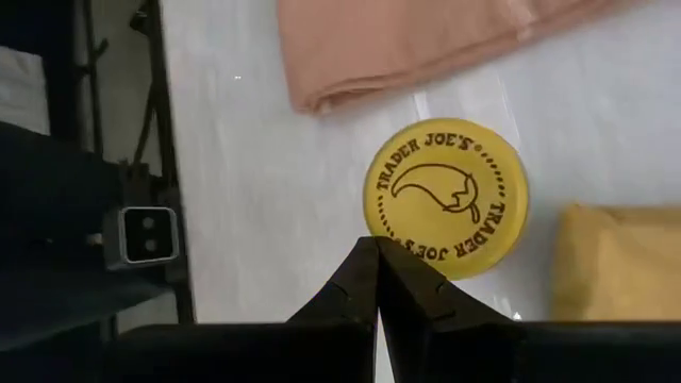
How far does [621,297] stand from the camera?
150 millimetres

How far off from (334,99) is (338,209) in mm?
73

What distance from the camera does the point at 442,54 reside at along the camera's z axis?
0.193 metres

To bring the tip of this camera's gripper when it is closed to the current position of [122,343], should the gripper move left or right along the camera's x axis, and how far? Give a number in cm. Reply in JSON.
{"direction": "left", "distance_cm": 3.3}

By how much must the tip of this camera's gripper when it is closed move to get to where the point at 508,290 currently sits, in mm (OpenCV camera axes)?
(76, 35, 77)

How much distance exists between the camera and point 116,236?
25.1 cm

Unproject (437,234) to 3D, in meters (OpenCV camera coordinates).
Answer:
(0.026, 0.012, 0.101)

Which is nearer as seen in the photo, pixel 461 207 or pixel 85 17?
pixel 461 207

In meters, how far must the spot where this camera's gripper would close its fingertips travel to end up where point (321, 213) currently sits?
0.130

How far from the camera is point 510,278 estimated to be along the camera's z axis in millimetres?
186

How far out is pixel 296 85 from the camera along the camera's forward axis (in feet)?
0.694

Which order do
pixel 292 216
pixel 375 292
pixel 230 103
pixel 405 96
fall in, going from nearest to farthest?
pixel 375 292 < pixel 405 96 < pixel 292 216 < pixel 230 103

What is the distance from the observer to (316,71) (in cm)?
20.6

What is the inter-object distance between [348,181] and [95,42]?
2.043 metres

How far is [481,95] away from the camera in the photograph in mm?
196

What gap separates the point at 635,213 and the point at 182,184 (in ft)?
1.007

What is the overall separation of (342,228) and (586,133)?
14.7 centimetres

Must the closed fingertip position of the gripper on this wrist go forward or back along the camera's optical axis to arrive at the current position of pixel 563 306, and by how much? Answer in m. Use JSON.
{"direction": "forward", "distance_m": 0.052}

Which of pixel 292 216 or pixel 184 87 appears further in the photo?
pixel 184 87

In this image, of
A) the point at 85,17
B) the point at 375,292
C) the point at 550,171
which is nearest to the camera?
the point at 375,292

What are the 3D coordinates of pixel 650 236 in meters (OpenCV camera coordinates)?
(0.127, 0.019, 0.143)

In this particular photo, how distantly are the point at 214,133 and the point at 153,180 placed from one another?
2.70 inches

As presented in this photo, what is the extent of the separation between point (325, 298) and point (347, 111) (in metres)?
0.182

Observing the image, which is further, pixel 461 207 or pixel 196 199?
pixel 196 199

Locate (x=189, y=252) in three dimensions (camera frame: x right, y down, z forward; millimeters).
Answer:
(-132, 50, 288)

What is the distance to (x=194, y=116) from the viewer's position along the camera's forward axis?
0.961 ft

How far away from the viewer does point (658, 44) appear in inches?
6.47
